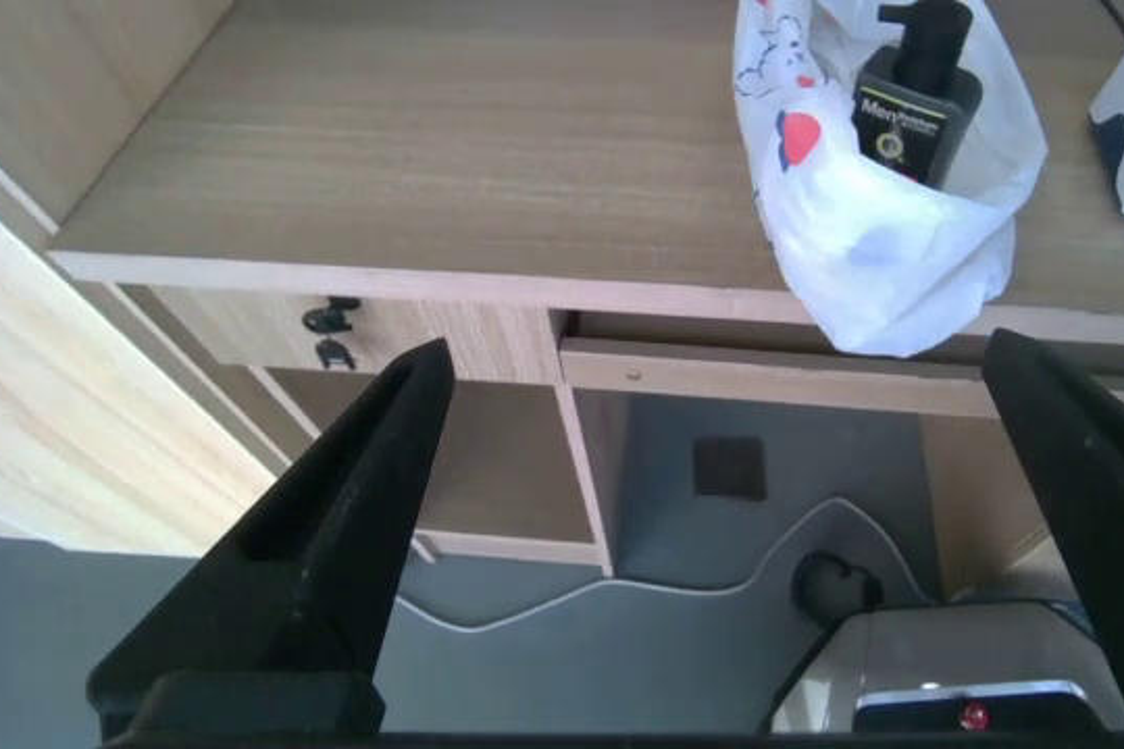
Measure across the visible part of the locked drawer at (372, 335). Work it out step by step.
True size: about 28.6 cm
Edges: (184, 323), (556, 347)
Size in the image = sqrt((556 - 184)^2 + (347 - 323)^2) = 373 px
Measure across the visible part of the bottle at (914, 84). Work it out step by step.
True size: about 6.3 cm
Edges: (863, 68), (978, 104)
Size in the image = sqrt((978 - 863)^2 + (104 - 68)^2) = 121 px
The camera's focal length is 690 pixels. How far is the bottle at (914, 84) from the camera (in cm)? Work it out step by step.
Distance = focal length * true size / size in the image = 690 * 6.3 / 121 = 35.9 cm
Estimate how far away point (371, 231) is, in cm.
43.9
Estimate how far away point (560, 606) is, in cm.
100.7
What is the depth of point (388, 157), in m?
0.479
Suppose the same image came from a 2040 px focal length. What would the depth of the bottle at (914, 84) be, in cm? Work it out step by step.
Distance = focal length * true size / size in the image = 2040 * 6.3 / 121 = 106.2 cm
